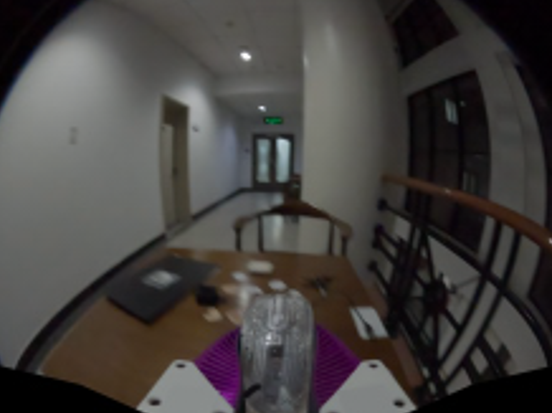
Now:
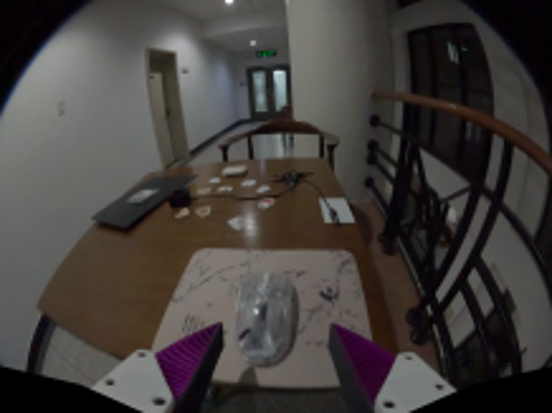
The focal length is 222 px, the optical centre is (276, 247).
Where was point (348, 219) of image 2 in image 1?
[381, 333]
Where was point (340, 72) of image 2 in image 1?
[353, 153]
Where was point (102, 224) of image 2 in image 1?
[117, 305]
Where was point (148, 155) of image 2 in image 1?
[151, 213]
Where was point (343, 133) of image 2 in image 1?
[352, 218]
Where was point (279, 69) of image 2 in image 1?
[284, 138]
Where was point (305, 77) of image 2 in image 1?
[317, 156]
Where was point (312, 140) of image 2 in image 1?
[322, 226]
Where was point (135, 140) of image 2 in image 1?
[141, 194]
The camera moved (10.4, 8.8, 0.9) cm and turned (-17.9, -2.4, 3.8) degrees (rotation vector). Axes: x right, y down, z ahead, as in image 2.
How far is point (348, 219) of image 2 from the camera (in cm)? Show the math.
Match in image 1: (381, 333)
Lens distortion: too large to triangulate
Depth by eye: about 42.4 cm
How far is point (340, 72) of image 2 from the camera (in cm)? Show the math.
Match in image 1: (353, 153)
Lens distortion: too large to triangulate
Depth by eye: about 107.6 cm
